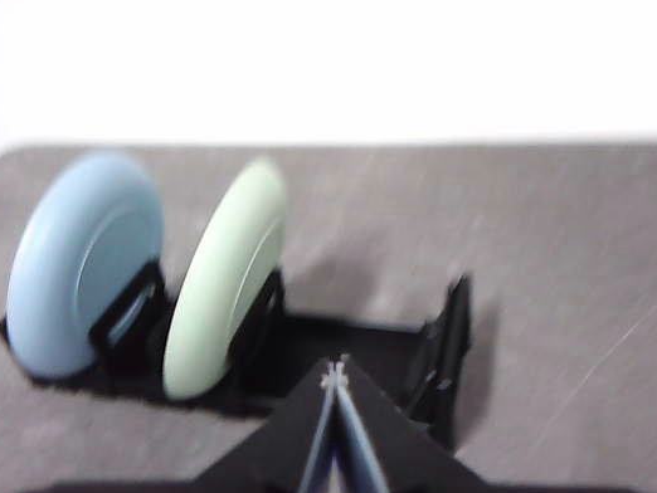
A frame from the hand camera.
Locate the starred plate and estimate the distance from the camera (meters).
This image doesn't seem to have a starred plate in it.
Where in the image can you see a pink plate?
I don't see the pink plate anywhere in the frame.
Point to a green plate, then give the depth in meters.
(225, 283), 0.382 meters
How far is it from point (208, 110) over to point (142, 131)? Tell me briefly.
It's about 0.136 meters.
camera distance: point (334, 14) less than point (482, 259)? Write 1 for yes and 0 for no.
0
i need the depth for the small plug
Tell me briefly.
The camera can't see the small plug from here.
